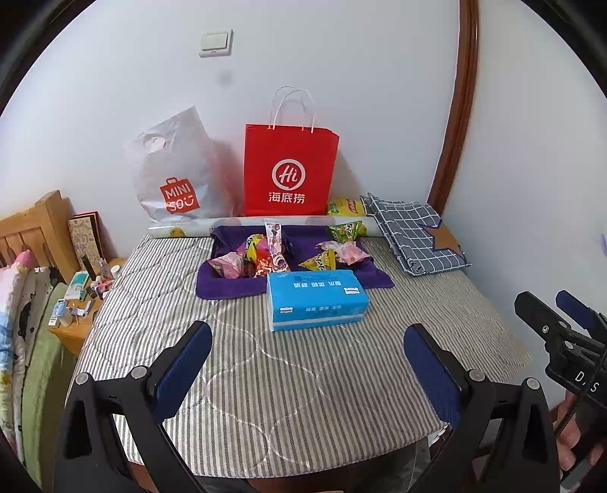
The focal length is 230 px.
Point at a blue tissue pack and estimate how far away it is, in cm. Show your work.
Location: (302, 300)
Edge pixels: (267, 302), (366, 294)
Span in the image = sqrt((366 - 267)^2 + (302 - 294)^2) = 99 px
True span: about 15.9 cm
Distance from the camera = focal length * true span / span in the image = 230 * 15.9 / 99 = 36.9 cm
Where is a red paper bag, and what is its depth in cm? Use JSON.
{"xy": [289, 163], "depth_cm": 54.7}
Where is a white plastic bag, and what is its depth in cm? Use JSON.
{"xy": [173, 163], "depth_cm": 44.0}
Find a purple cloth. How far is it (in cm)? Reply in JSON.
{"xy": [300, 240], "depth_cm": 58.6}
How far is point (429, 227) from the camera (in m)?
0.673
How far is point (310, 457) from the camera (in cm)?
20.0
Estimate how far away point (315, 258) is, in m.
0.474
